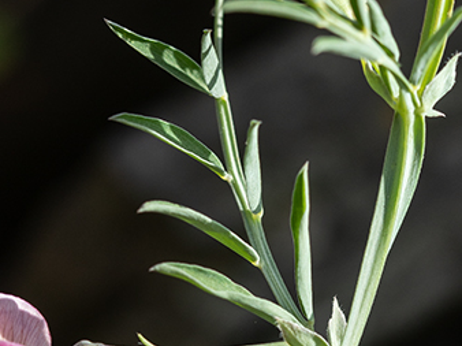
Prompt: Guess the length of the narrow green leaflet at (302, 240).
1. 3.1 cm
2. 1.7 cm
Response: 2.

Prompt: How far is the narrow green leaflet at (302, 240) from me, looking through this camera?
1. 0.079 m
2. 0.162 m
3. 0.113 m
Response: 2.

